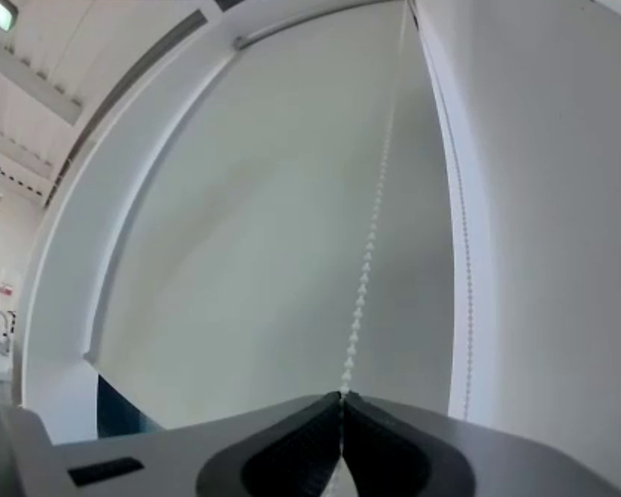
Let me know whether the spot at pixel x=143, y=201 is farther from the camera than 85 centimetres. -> no
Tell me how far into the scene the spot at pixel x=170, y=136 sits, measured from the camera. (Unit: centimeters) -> 66.4 centimetres
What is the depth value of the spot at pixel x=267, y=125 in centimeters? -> 42.8 centimetres
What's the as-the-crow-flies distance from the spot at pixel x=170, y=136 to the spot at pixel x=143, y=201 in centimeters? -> 26.4 centimetres
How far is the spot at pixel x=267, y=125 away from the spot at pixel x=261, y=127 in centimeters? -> 1.5 centimetres
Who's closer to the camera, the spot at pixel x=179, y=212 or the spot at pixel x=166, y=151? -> the spot at pixel x=179, y=212
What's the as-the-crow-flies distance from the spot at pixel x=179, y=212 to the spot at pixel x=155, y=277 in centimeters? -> 13.4 centimetres
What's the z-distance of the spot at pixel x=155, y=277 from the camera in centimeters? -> 39.4 centimetres
